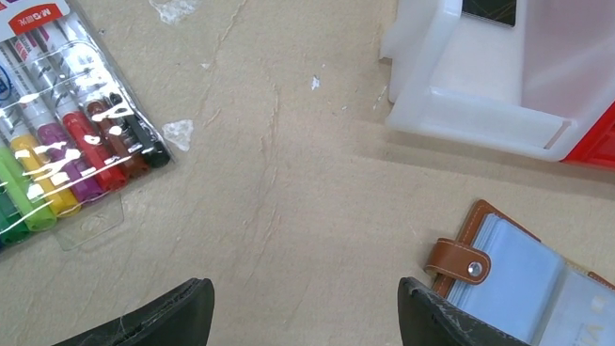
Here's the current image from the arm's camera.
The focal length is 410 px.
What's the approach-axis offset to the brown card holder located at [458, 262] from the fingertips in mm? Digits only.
63

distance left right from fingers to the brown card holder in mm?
right by 88

